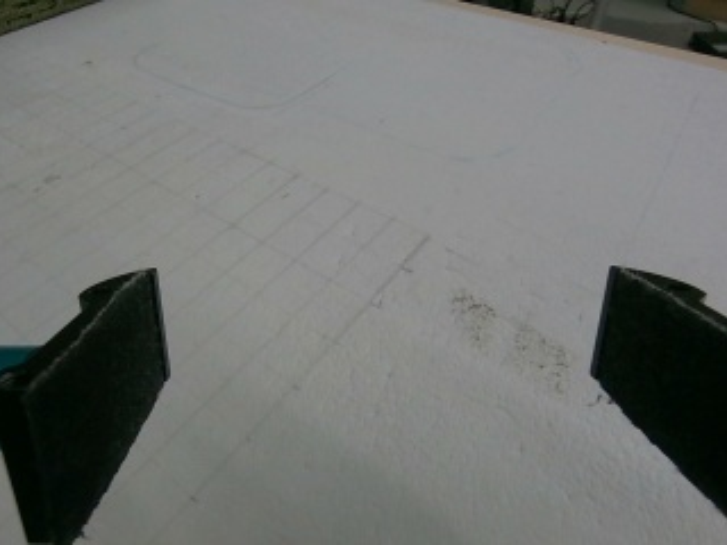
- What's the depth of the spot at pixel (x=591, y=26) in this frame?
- ~1.67 meters
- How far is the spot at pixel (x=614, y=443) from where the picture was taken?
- ~0.16 meters
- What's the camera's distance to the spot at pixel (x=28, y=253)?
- ~0.21 meters
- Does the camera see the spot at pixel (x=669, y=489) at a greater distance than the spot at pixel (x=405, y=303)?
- no
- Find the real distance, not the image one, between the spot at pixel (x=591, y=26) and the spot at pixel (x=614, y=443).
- ~1.86 meters
